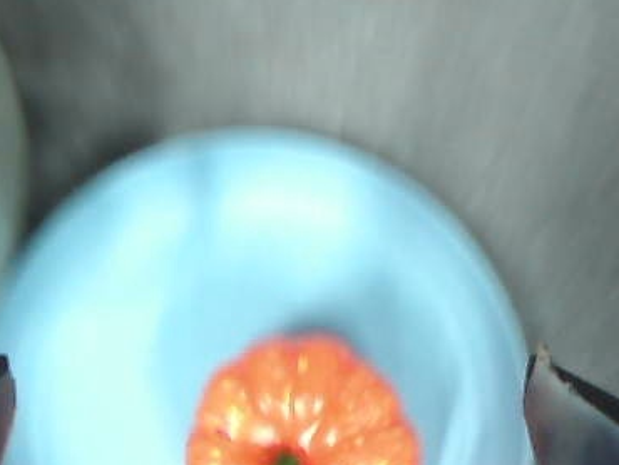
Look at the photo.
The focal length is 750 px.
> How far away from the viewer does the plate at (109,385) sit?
That's 29.0 centimetres.
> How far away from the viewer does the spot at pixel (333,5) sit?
That's 32.9 centimetres.
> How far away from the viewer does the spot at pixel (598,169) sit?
That's 30.9 centimetres.
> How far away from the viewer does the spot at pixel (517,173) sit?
That's 31.0 centimetres.
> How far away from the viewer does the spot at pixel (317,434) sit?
That's 23.1 centimetres.
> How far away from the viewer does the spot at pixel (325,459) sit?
That's 23.0 centimetres.
